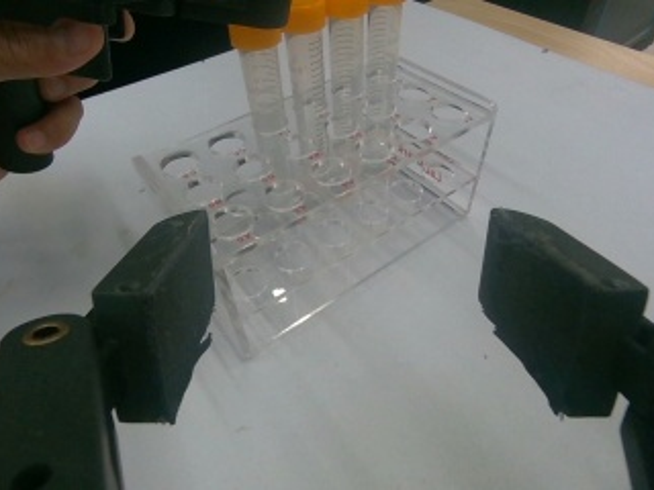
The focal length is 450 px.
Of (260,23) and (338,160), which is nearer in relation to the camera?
(260,23)

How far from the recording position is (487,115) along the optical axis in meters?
0.210

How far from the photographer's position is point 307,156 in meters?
0.198

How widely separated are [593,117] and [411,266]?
0.665 feet

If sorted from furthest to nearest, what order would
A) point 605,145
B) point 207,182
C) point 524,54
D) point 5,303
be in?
point 524,54
point 605,145
point 5,303
point 207,182

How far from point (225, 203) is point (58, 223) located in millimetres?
161

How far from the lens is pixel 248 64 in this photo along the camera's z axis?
0.186 meters

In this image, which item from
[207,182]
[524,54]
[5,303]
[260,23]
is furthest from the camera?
[524,54]

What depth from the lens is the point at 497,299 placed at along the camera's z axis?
97 mm

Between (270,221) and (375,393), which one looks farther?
(375,393)

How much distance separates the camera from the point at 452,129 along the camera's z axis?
0.678 feet

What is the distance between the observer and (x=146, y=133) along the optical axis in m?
0.339

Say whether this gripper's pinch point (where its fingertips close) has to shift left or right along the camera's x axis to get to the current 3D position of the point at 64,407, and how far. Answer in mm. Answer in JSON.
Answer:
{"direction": "left", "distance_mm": 39}

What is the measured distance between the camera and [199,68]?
0.408 m

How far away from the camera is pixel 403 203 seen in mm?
230

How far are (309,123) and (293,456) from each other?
0.487ft

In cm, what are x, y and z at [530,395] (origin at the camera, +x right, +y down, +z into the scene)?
(8.7, 6.4, 19.1)

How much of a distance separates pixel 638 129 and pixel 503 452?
0.262 m

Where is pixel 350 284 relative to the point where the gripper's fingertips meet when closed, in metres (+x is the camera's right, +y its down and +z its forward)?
(0.006, 0.014, 0.120)

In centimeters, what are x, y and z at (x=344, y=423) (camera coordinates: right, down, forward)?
(0.7, 7.5, 18.6)

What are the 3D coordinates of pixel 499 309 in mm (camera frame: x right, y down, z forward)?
(37, 14, 96)

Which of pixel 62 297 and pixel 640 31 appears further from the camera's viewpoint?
pixel 640 31

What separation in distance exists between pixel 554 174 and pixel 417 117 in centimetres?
12.5

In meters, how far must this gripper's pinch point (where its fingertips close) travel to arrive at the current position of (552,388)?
0.051

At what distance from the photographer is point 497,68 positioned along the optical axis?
38.5cm

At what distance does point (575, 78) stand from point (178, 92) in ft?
1.089

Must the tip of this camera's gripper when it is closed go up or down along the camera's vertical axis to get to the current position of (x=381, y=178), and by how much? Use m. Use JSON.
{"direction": "up", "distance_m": 0.035}
